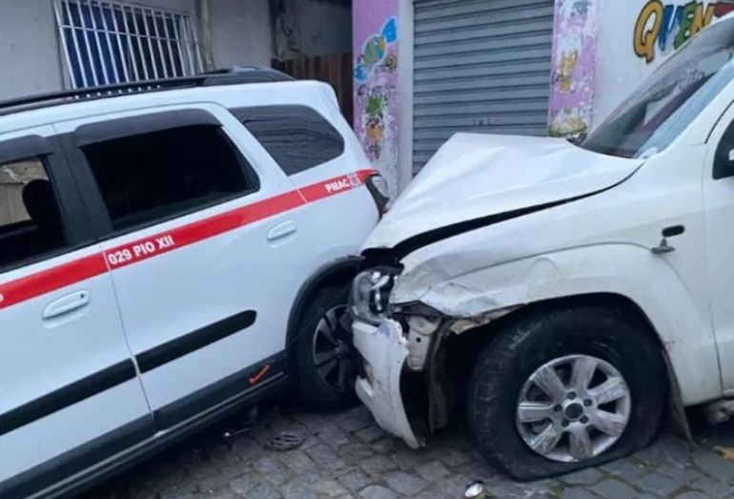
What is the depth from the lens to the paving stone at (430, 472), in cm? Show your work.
Opposite edges: (420, 476), (445, 466)
Physical size across the line of sight ~ 13.4 cm
Size in pixels = sqrt((445 - 420)**2 + (476 - 466)**2) = 27 px
Focal length ~ 680 px
Distance = focal length * physical size / size in pixels = 680 * 13.4 / 27 = 337.5 cm
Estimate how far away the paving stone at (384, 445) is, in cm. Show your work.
Opposite edges: (374, 451), (394, 441)
Physical size across the line of sight ~ 12.5 cm
Size in pixels = sqrt((394 - 374)**2 + (451 - 441)**2) = 22 px
Distance = focal length * physical size / size in pixels = 680 * 12.5 / 22 = 386.4 cm
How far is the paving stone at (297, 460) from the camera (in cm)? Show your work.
Opposite edges: (279, 461), (314, 461)
Physical size across the line of sight ~ 18.7 cm
Size in pixels = 314 - 279 = 35 px
Distance = focal length * physical size / size in pixels = 680 * 18.7 / 35 = 363.3 cm
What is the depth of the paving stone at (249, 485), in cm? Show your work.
Opposite edges: (230, 486), (266, 486)
Physical size across the line of sight ~ 18.4 cm
Size in pixels = 266 - 230 = 36 px
Distance = focal length * physical size / size in pixels = 680 * 18.4 / 36 = 347.6 cm
